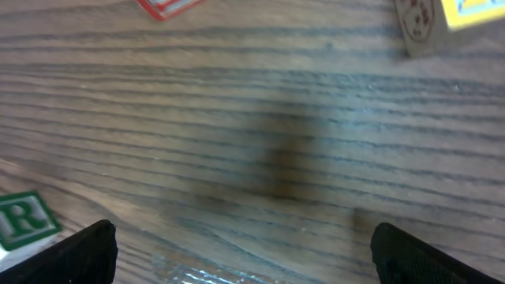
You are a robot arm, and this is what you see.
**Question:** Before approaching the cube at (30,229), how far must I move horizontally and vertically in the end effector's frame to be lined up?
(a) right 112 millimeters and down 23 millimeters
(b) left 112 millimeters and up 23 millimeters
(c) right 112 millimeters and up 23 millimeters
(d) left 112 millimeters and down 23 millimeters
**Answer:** (d)

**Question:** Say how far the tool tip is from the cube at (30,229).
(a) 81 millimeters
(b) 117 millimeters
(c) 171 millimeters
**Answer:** (b)

